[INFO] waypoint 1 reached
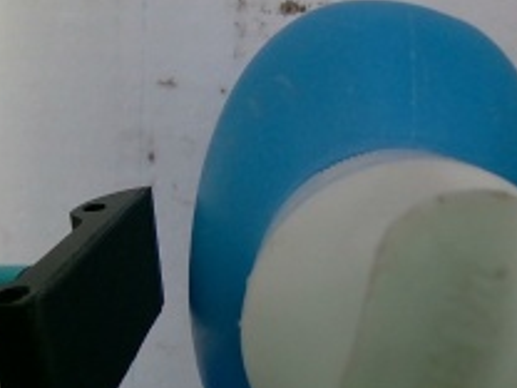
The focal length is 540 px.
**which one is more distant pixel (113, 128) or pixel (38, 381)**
Pixel (113, 128) lies farther out.

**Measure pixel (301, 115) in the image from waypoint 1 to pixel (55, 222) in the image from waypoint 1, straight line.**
Just about 204 mm.

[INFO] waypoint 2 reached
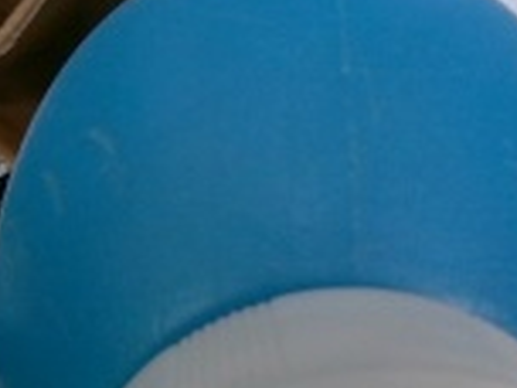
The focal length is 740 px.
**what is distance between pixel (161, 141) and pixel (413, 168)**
About 28 mm, straight-line.

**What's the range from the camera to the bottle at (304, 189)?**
I'd say 81 mm.

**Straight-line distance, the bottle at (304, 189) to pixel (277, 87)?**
Approximately 13 mm.

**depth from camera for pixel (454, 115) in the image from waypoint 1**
Roughly 62 mm from the viewpoint.

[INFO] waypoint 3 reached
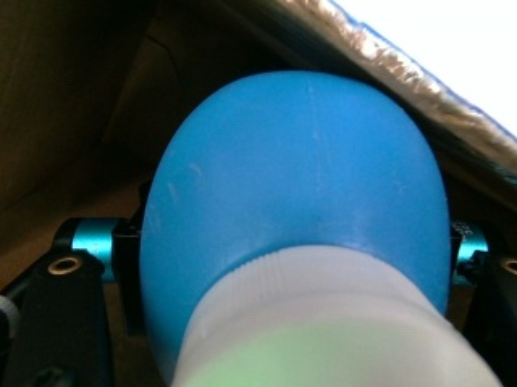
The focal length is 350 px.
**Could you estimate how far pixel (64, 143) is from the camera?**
Depth: 140 mm.

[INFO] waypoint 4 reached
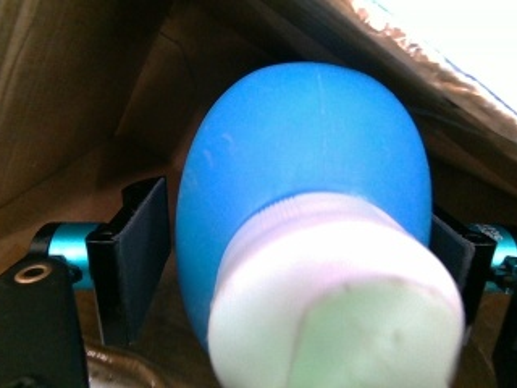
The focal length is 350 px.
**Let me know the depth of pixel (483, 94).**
The depth is 63 mm.

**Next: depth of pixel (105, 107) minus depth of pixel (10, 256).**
72 mm behind.

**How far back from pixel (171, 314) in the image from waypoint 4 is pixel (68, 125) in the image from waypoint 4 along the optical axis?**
Pixel (68, 125) in the image from waypoint 4 sits 30 mm further back.

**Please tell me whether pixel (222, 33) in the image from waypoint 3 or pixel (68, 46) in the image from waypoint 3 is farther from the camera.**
Pixel (222, 33) in the image from waypoint 3 is farther.

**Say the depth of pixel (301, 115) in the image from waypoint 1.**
It's 66 mm away.

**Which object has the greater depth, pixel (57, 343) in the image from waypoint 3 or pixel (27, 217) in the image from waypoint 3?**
Pixel (27, 217) in the image from waypoint 3, it's more distant.

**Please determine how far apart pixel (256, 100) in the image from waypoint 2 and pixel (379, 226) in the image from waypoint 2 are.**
The distance is about 20 mm.

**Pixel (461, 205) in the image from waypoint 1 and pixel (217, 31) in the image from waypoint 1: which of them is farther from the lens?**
Looks like pixel (217, 31) in the image from waypoint 1.

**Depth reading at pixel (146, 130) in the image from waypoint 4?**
Around 216 mm.

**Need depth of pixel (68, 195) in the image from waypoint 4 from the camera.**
Estimated at 132 mm.

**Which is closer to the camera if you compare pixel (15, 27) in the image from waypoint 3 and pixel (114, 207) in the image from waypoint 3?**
Pixel (15, 27) in the image from waypoint 3, it seems.

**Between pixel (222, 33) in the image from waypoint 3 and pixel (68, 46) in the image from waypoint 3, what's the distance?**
approx 104 mm

